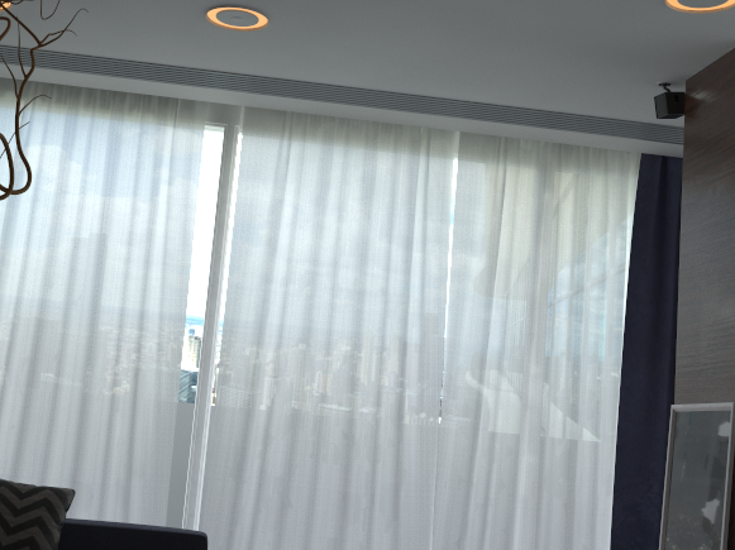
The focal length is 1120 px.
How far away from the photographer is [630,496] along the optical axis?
18.7 ft

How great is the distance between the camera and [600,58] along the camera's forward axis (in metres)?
4.56

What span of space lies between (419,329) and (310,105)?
1.23 m

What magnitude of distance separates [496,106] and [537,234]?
31.6 inches

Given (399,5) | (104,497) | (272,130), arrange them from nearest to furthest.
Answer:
(399,5), (104,497), (272,130)

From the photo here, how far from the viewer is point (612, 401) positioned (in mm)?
5754

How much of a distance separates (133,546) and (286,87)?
2.18 meters

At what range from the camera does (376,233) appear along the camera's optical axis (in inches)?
224

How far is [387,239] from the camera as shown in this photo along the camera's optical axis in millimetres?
5644

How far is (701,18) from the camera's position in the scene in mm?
4083

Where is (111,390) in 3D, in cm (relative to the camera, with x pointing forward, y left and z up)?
(536, 124, -56)

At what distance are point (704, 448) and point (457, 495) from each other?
160cm

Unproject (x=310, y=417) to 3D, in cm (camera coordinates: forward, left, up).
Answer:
(550, 28, -70)

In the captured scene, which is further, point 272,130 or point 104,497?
point 272,130

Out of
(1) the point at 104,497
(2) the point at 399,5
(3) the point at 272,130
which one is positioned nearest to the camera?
(2) the point at 399,5

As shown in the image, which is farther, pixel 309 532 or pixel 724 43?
pixel 309 532

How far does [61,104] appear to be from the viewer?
5536mm

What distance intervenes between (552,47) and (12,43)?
235 centimetres

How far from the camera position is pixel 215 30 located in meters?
4.53

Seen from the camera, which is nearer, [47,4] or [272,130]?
[47,4]

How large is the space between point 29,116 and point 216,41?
1339 mm

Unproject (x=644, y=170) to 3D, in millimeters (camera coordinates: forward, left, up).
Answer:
(5925, -1436, 548)

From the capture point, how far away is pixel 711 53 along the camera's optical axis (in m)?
4.42
